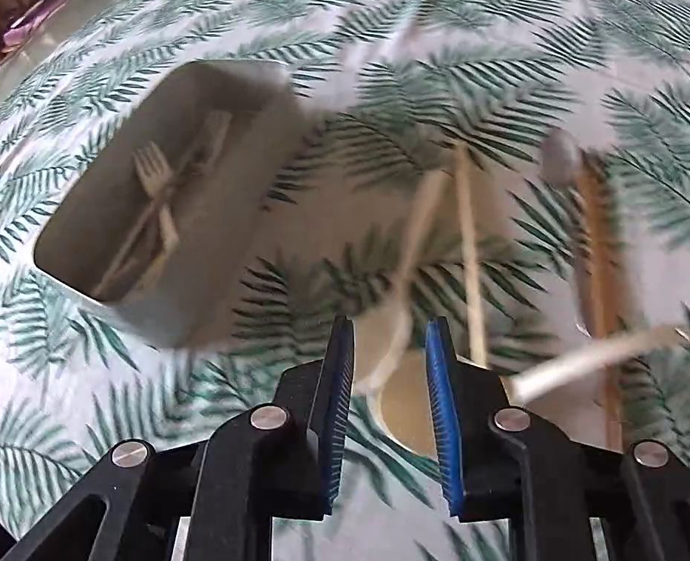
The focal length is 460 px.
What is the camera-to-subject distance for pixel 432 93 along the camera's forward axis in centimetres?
33.2

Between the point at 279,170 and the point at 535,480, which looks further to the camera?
the point at 279,170

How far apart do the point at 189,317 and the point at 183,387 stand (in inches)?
1.61

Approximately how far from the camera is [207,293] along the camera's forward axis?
26.4 centimetres

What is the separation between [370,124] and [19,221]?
13.54 inches

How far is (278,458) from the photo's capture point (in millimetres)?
75

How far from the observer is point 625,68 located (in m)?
0.313

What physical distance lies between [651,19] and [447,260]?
1.277 feet

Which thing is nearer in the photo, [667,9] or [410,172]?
[410,172]

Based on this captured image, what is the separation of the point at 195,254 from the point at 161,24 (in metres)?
0.461

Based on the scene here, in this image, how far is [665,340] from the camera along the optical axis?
0.201 m

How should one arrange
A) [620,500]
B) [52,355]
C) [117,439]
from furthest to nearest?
[52,355], [117,439], [620,500]

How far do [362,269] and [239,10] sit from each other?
1.383ft

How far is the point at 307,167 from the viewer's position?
0.314 meters

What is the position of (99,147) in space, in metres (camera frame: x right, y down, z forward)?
(-0.244, -0.120, 0.387)

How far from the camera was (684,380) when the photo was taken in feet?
0.613

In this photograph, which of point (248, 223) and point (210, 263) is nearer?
point (210, 263)

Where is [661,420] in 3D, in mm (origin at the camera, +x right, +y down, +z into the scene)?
(155, 76, 181)

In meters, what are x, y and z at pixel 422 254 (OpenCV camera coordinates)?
(0.045, -0.015, 0.260)

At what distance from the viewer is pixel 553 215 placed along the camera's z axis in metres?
0.255

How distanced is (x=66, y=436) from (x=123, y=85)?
0.384m

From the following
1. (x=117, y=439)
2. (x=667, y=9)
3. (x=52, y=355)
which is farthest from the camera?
(x=667, y=9)

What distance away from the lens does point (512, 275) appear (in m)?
0.241
